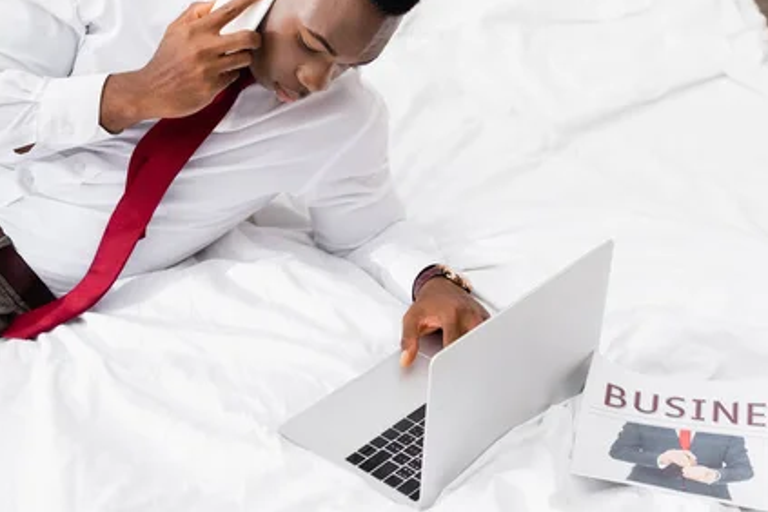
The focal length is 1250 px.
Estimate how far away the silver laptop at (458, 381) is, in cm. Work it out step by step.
Edge pixels: (298, 446), (613, 245)
Real size ≈ 34.2 cm
Size in pixels = sqrt((613 - 298)^2 + (446 - 245)^2) = 374 px
Depth = focal length * real size / size in pixels = 1250 * 34.2 / 374 = 114.3 cm
